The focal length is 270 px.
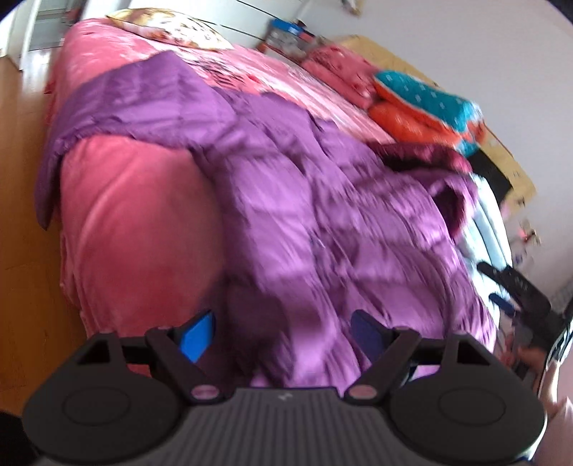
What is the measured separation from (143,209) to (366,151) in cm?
49.4

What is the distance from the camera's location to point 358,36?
1633mm

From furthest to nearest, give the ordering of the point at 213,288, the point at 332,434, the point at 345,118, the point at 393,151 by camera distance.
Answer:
the point at 345,118
the point at 393,151
the point at 213,288
the point at 332,434

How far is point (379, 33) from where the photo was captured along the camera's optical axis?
1542 mm

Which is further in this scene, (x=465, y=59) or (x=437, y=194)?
(x=465, y=59)

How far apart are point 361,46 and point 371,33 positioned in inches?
7.43

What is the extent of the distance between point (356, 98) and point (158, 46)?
123.0 cm

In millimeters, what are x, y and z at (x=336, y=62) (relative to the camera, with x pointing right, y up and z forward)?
(341, 1235, 1414)

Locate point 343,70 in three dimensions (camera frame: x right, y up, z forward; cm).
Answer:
(38.0, 114.2, 138.7)

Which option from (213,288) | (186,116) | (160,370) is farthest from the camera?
(186,116)

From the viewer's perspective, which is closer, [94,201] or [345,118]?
[94,201]

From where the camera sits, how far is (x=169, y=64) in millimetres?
260

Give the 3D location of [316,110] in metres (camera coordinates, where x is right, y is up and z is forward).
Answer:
(0.101, 0.433, 0.742)

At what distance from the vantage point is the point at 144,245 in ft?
0.637

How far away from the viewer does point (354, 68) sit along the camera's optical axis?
1.353m

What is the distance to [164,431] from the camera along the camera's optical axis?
43 mm

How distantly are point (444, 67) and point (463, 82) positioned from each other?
18.7 centimetres

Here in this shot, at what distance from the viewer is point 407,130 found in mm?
1229

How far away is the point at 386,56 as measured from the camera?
1549 mm

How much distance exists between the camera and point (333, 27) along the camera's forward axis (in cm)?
174.4

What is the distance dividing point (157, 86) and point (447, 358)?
0.355m

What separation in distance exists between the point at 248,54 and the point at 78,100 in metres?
1.071

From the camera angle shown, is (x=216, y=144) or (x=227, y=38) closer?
(x=216, y=144)
